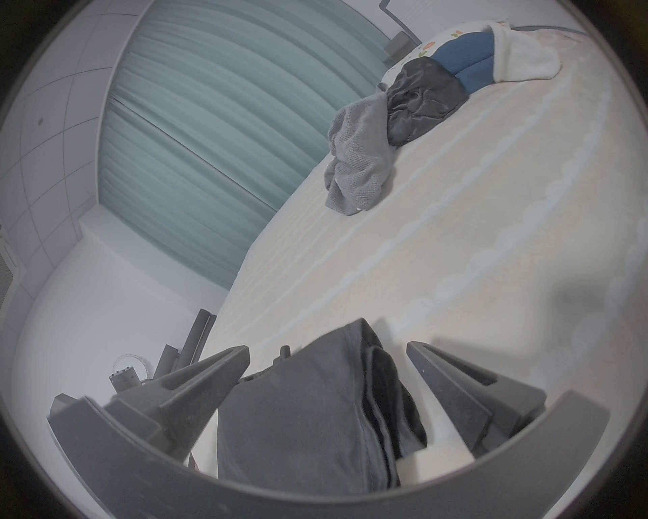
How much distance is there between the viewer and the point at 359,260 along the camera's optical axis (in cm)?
20.2

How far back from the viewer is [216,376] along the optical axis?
59mm

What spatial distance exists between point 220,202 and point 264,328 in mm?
1687

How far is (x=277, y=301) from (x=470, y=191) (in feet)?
1.102

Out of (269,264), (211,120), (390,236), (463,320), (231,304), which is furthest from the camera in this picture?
(211,120)

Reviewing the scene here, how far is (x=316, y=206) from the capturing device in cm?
47.0

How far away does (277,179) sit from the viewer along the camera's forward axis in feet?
4.651

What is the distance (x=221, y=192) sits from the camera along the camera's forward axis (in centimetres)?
147.4

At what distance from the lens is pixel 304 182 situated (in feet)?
3.375

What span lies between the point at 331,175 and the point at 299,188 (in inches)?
30.51

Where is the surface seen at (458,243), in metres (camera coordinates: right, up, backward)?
(0.103, 0.013, -0.114)

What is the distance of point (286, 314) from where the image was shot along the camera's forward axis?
27.4 centimetres

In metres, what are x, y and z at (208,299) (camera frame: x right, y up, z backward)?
(-1.635, -0.552, -2.186)

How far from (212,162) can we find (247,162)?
1.157 ft

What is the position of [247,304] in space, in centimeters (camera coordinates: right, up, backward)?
(-23.4, -13.8, -50.7)

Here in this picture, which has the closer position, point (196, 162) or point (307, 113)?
point (307, 113)

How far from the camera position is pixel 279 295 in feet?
1.119

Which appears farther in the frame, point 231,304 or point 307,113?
point 307,113

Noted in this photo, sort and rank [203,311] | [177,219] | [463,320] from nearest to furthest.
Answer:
[463,320]
[177,219]
[203,311]

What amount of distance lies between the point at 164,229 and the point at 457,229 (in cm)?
266.9

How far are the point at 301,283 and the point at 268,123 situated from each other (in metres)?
1.416

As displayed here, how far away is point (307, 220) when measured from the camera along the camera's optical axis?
45.9cm

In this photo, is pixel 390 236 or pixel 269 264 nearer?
pixel 390 236
